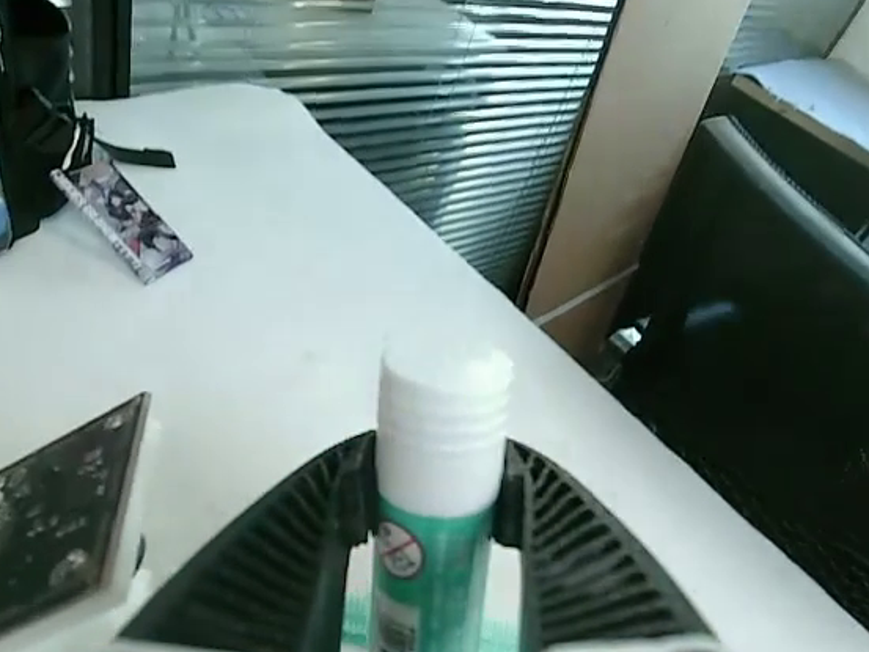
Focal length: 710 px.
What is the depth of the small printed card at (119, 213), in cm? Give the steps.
Actual size ~ 9.5 cm
Endpoints: (79, 168), (170, 270)
Apparent size = sqrt((170 - 79)**2 + (270 - 168)**2) = 137 px
Depth = focal length * actual size / apparent size = 710 * 9.5 / 137 = 49.2 cm
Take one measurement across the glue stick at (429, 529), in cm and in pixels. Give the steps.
Actual size ~ 2.0 cm
Endpoints: (380, 525), (489, 534)
Apparent size = sqrt((489 - 380)**2 + (534 - 525)**2) = 109 px
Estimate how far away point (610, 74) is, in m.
1.055
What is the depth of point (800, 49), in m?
1.580
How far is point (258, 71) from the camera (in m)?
0.801
